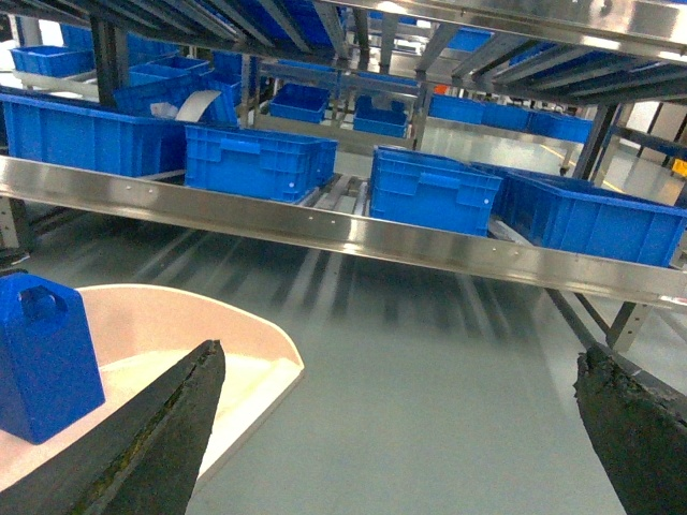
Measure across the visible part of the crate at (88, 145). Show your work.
True size ≈ 15.9 cm
Edges: (85, 168), (95, 107)
Size in the image = sqrt((95 - 85)^2 + (168 - 107)^2) = 62 px
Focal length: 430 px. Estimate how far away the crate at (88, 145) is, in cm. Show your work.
Distance from the camera = focal length * true size / size in the image = 430 * 15.9 / 62 = 110.3 cm
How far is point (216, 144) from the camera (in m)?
1.10
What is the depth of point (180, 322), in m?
0.32
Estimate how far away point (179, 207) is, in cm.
104.6
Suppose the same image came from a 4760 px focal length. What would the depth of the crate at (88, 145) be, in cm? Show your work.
Distance from the camera = focal length * true size / size in the image = 4760 * 15.9 / 62 = 1220.7 cm
